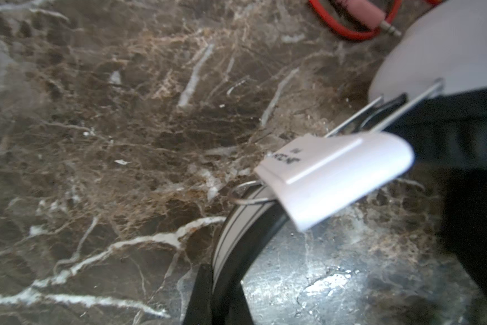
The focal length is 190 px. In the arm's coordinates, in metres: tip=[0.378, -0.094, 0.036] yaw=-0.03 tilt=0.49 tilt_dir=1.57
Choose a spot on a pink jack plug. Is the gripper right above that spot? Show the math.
Pink jack plug: at (363, 14)
Spot straight below the gripper: (215, 253)
Offset right in the image: about 0.092 m
Offset up in the image: about 0.140 m
Image right, in the arm's axes = (cos(yaw), sin(yaw)) = (cos(-0.03), sin(-0.03)) = (1.000, -0.030)
Image up, in the arm's axes = (-sin(yaw), cos(yaw)) = (0.030, 1.000)
Move = offset right * image right + offset up * image up = 0.092 * (1.000, -0.030) + 0.140 * (0.030, 1.000) = (0.096, 0.137) m
New position = tip + move = (0.378, -0.094) + (0.096, 0.137) = (0.474, 0.043) m
Length of the move = sqrt(0.096^2 + 0.137^2) = 0.167 m
Lined up (within 0.02 m)? 0.167 >= 0.02, so no
